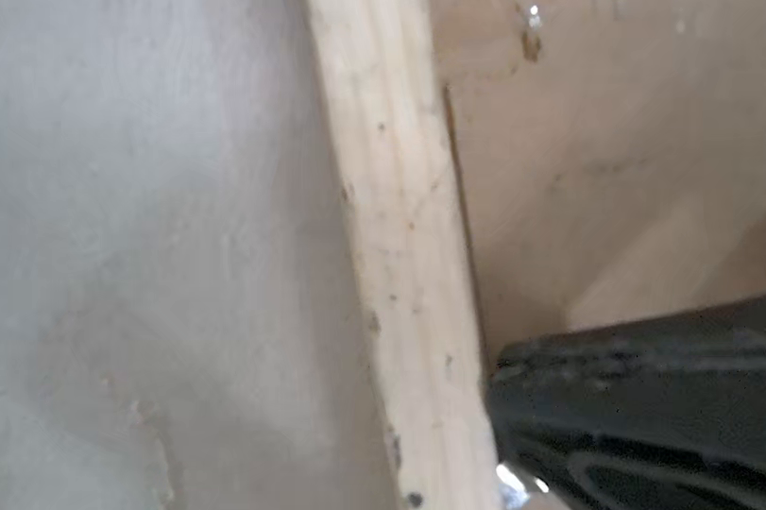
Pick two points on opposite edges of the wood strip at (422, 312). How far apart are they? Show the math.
True size: about 1.4 cm
Edges: (366, 322), (475, 304)
Size in the image = sqrt((475 - 366)^2 + (322 - 304)^2) = 110 px
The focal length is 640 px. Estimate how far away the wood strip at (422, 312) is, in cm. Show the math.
Depth = focal length * true size / size in the image = 640 * 1.4 / 110 = 8.1 cm
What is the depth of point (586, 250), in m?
0.097
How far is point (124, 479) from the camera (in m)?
0.091
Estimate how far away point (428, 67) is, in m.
0.080
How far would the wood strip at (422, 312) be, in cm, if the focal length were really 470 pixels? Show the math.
Depth = focal length * true size / size in the image = 470 * 1.4 / 110 = 6.0 cm
